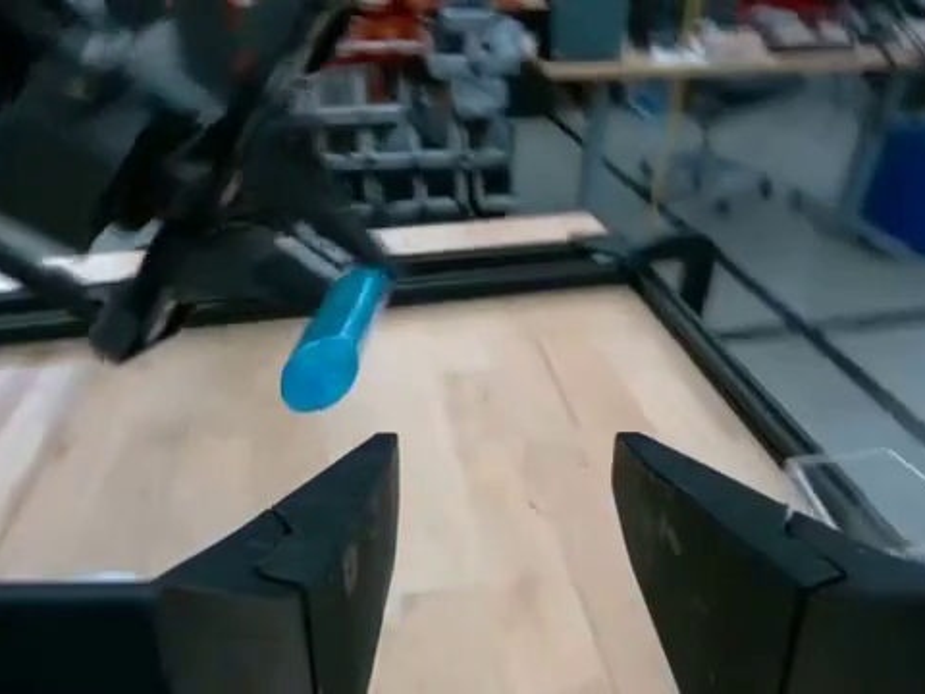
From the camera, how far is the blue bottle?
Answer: 221 millimeters
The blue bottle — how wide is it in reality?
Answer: 23 millimeters
